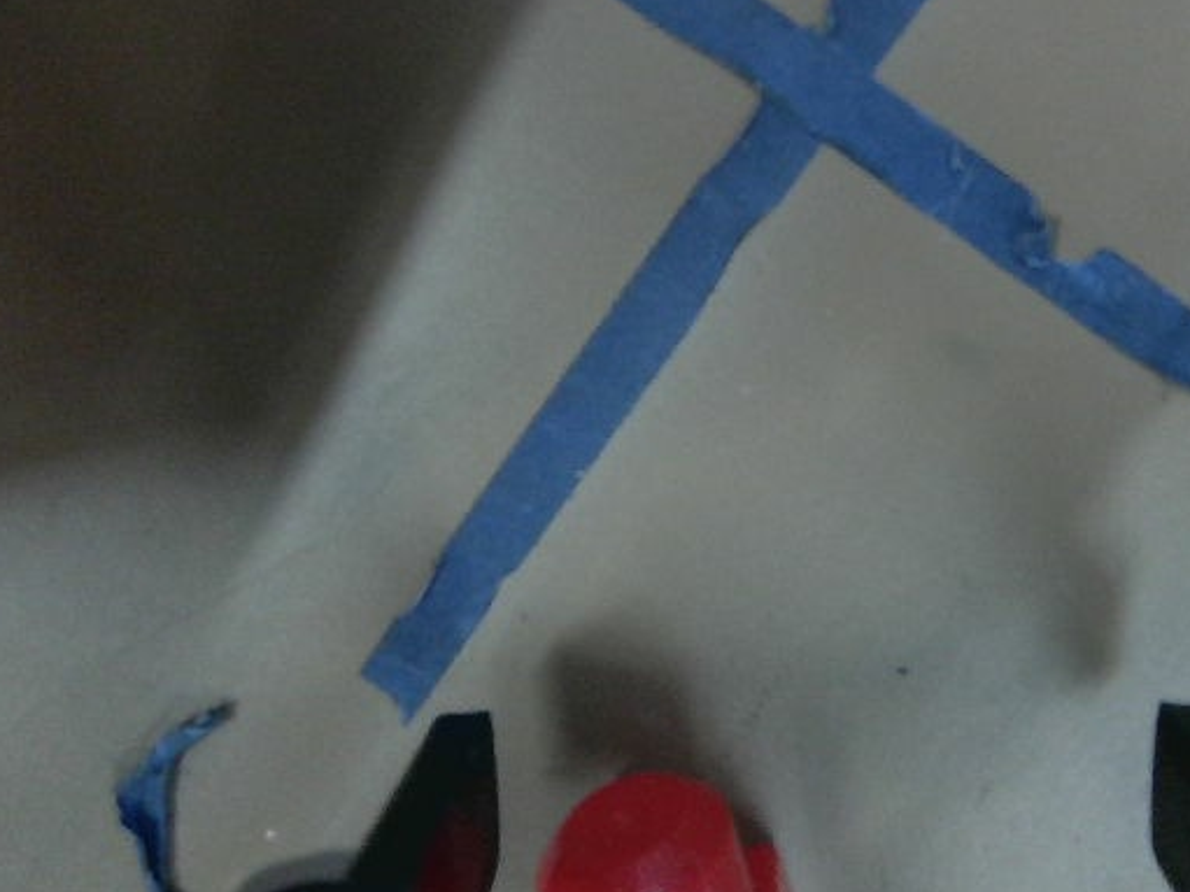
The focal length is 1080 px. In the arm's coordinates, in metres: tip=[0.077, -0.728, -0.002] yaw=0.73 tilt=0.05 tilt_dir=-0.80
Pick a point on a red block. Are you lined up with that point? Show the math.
Red block: pixel (667, 841)
Where the gripper would land: (818, 734)
Error right in the picture ≈ -0.021 m
Error up in the picture ≈ -0.001 m
Picture right, in the arm's axes = (cos(yaw), sin(yaw)) = (cos(0.73), sin(0.73)) = (0.745, 0.667)
Picture up, in the arm's axes = (-sin(yaw), cos(yaw)) = (-0.667, 0.745)
Move = error right * picture right + error up * picture up = -0.021 * (0.745, 0.667) + (-0.001) * (-0.667, 0.745) = (-0.015, -0.015) m
Goal = tip + move = (0.077, -0.728) + (-0.015, -0.015) = (0.062, -0.743) m
Length of the move = sqrt((-0.015)^2 + (-0.015)^2) = 0.021 m
Lined up (within 0.02 m)? 0.021 >= 0.02, so no
